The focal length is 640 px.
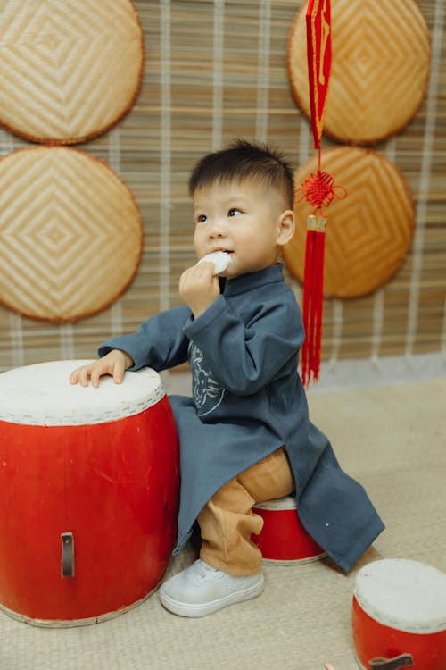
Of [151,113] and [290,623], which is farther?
[151,113]

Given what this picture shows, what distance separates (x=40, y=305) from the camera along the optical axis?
1.64 m

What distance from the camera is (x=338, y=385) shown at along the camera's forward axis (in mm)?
1954

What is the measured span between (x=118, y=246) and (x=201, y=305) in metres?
0.78

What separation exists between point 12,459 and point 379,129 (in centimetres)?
140

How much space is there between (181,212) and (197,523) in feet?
2.91

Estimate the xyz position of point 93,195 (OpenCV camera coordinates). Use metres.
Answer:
(-0.33, -0.35, 1.60)

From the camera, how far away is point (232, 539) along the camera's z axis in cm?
95

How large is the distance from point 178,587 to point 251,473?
0.66 feet

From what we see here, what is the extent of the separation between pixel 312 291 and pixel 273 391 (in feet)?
0.86

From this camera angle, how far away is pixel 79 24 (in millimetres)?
1515

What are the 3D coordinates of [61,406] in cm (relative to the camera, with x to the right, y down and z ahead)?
(-22, 9, 85)

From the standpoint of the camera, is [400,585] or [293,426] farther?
[293,426]

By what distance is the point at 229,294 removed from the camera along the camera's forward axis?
41.6 inches

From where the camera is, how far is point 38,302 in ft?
5.37

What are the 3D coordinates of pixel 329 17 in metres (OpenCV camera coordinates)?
(0.20, -0.61, 1.22)

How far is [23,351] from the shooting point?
1.68 m

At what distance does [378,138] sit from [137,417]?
1256 millimetres

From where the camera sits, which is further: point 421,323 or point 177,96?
point 421,323

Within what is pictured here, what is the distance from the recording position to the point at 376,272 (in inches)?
74.5

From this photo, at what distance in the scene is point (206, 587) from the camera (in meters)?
0.96

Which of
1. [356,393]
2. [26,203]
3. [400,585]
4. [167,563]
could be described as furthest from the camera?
[356,393]

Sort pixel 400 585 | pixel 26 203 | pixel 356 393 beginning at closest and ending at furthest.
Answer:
1. pixel 400 585
2. pixel 26 203
3. pixel 356 393
